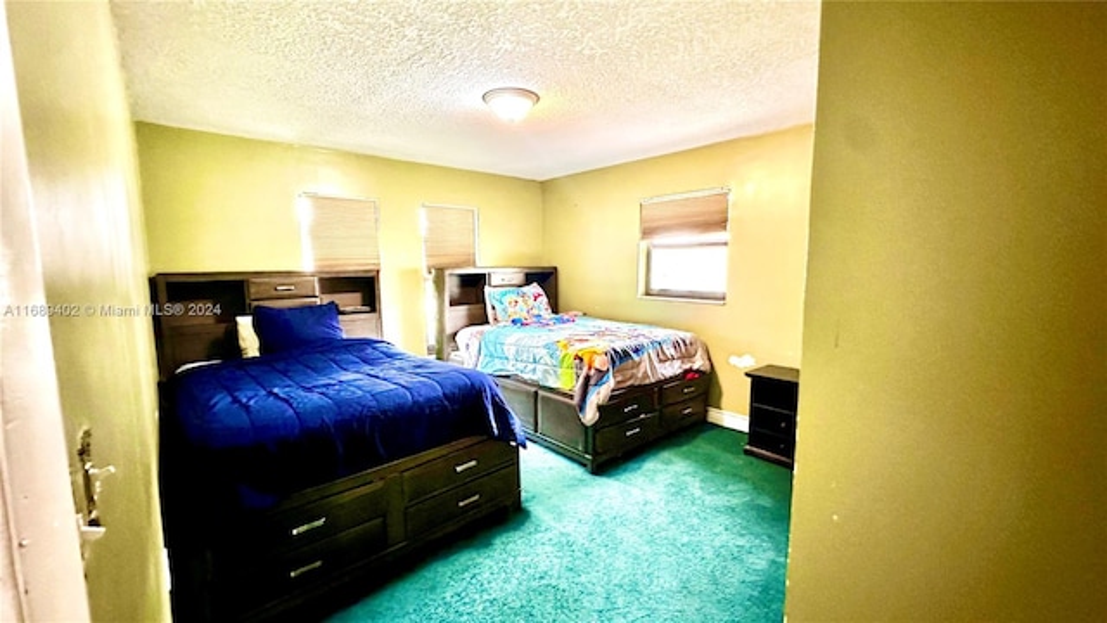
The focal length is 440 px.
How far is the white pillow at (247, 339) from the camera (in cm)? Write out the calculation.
Edge pixels: (245, 314), (250, 357)
Real size ≈ 29.6 cm
Size in the image = √((250 - 245)² + (357 - 314)²) = 43 px
Distance = focal length · real size / size in the image = 440 · 29.6 / 43 = 302.9 cm
